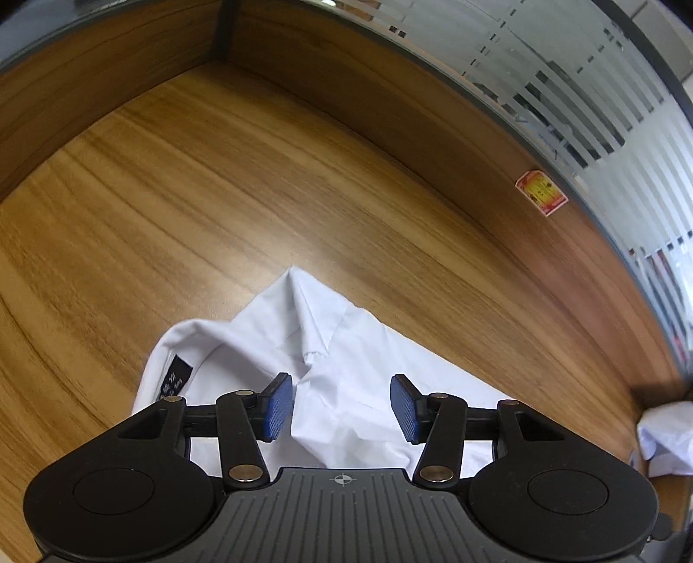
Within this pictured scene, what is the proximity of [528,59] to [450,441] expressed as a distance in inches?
14.79

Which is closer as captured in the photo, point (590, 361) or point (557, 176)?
point (557, 176)

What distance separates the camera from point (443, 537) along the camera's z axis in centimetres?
4.1

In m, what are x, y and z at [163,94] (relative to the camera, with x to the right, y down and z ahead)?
(-0.222, -0.245, 0.295)

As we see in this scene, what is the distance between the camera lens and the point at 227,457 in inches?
2.47

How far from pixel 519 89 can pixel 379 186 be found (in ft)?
0.678

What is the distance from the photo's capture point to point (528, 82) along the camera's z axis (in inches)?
10.14

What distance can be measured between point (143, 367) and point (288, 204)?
19.5 cm

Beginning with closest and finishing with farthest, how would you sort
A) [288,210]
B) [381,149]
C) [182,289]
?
[182,289] → [288,210] → [381,149]

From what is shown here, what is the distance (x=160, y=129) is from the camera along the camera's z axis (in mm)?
276

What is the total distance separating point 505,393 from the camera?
31.0cm

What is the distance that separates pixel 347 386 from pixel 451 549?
0.653ft

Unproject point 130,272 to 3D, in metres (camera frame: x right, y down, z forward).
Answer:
(-0.169, -0.018, 0.215)

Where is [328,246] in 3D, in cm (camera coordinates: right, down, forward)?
(-1.5, -4.5, 29.7)

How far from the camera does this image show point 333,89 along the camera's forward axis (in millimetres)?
360

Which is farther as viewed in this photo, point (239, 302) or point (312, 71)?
point (312, 71)

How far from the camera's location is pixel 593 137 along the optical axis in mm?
257

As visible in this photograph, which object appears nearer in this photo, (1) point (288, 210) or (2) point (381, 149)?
(1) point (288, 210)

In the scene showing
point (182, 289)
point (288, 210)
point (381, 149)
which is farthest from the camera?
point (381, 149)

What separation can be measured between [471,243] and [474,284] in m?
0.059

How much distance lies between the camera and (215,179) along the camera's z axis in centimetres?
27.8

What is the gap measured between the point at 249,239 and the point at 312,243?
0.057m

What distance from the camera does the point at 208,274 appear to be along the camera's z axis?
0.794 ft
